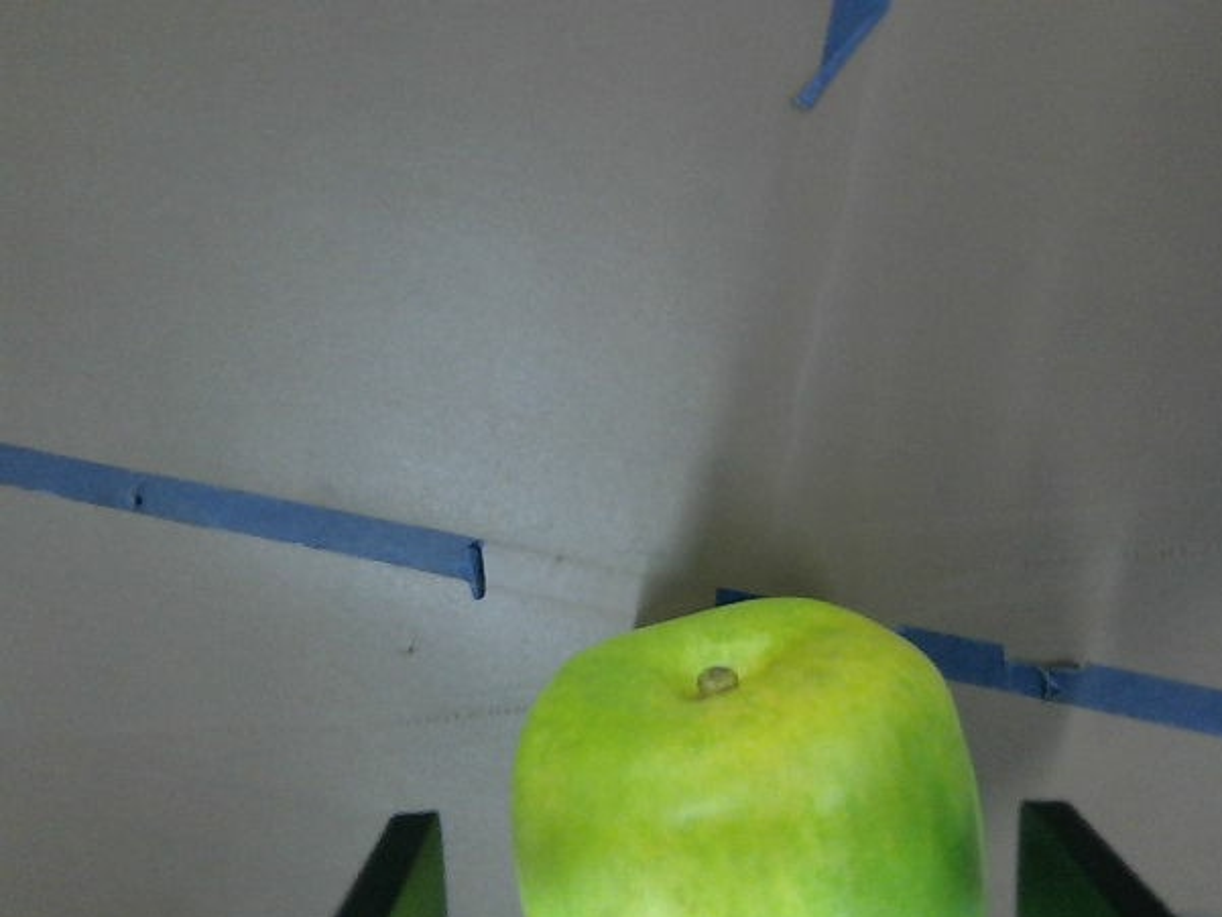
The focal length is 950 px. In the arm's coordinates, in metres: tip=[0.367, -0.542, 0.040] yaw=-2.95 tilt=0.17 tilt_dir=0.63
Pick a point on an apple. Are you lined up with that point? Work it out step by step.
Apple: at (749, 791)
Where the gripper would land: (724, 828)
Gap right in the picture ≈ 0.006 m
Gap up in the picture ≈ 0.019 m
Picture right, in the arm's axes = (cos(yaw), sin(yaw)) = (cos(-2.95), sin(-2.95)) = (-0.982, -0.190)
Picture up, in the arm's axes = (-sin(yaw), cos(yaw)) = (0.190, -0.982)
Move = gap right × picture right + gap up × picture up = 0.006 × (-0.982, -0.190) + 0.019 × (0.190, -0.982) = (-0.002, -0.020) m
Target = tip + move = (0.367, -0.542) + (-0.002, -0.020) = (0.365, -0.562) m
Distance to move = √((-0.002)² + (-0.020)²) = 0.02010 m
Lined up (within 0.02 m)? 0.02010 ≥ 0.02, so no
